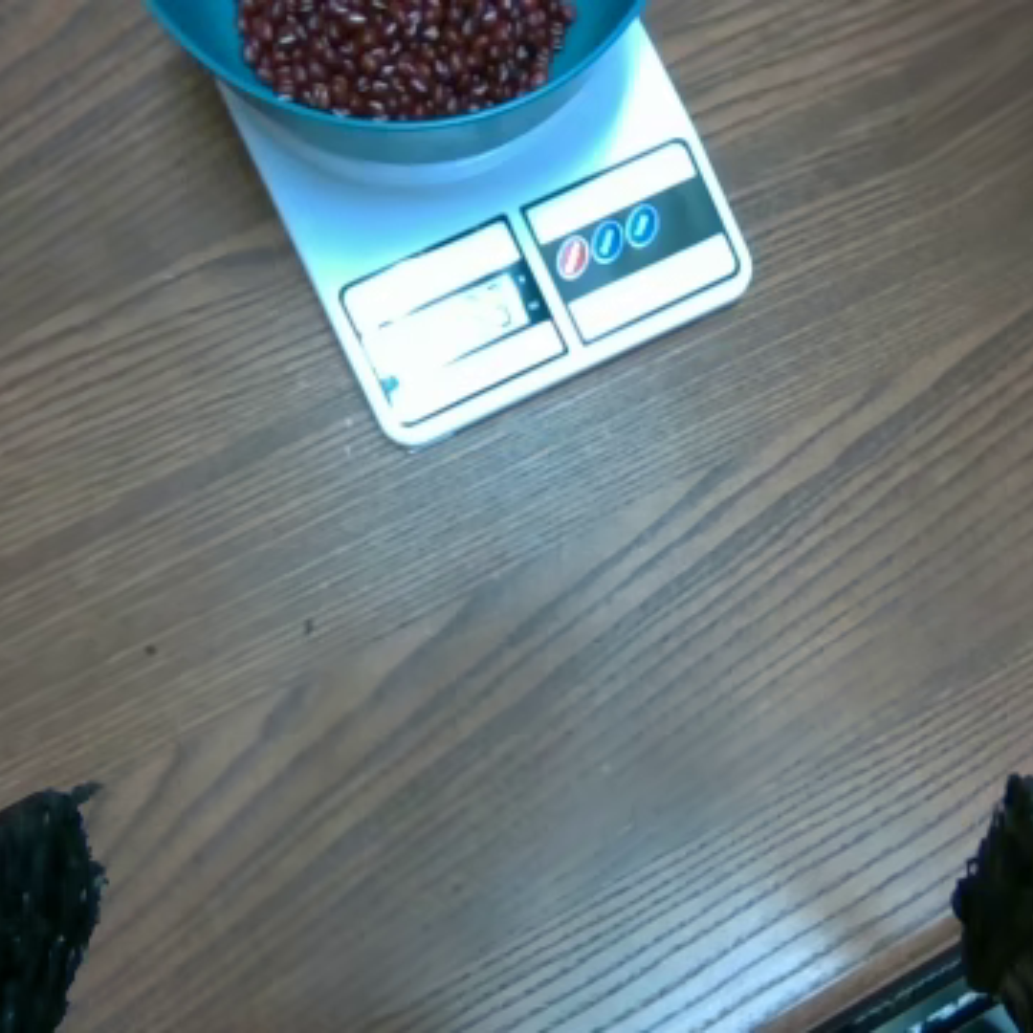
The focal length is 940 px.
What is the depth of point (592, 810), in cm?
34.8
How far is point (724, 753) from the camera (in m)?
0.353
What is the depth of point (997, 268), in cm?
37.2
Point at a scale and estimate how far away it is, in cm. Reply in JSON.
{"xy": [506, 262], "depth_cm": 34.0}
